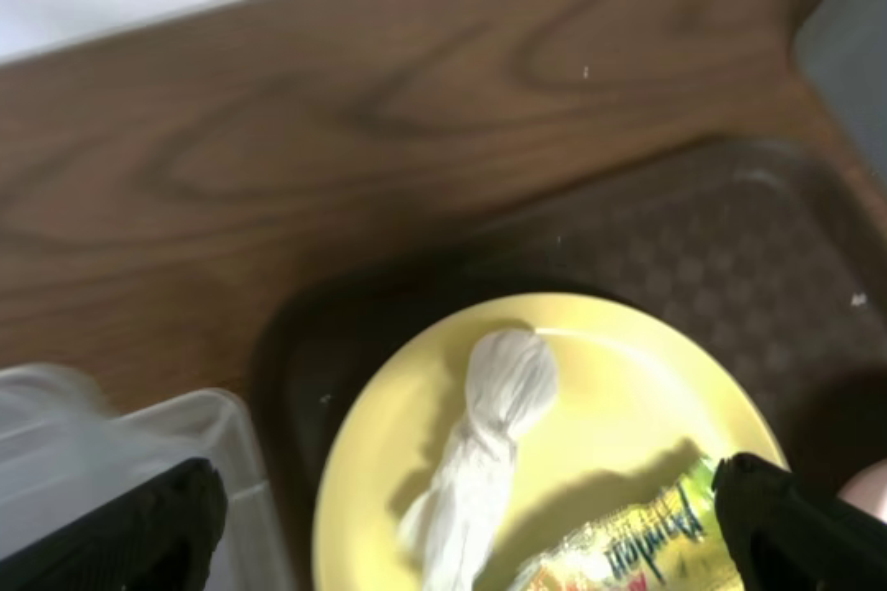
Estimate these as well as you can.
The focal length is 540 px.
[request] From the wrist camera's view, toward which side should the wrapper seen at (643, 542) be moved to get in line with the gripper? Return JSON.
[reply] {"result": "left"}
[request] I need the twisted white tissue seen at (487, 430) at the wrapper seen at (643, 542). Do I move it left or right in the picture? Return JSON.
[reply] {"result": "right"}
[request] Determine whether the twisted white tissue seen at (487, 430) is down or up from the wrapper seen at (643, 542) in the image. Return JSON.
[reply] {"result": "up"}
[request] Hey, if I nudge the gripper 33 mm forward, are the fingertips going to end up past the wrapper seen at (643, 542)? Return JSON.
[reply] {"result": false}
